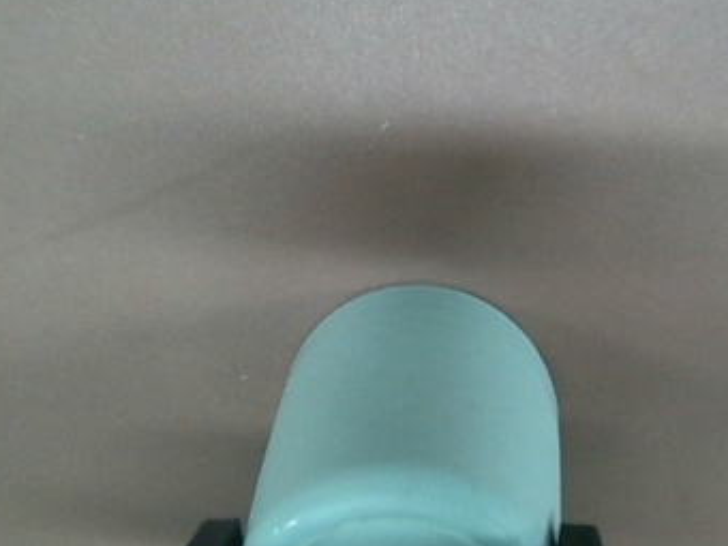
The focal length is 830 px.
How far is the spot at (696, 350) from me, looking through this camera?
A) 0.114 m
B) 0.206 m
B) 0.206 m

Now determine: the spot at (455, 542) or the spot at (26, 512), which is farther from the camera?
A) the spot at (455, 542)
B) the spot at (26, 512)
B) the spot at (26, 512)

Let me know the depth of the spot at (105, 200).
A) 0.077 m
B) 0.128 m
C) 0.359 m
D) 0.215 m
D) 0.215 m

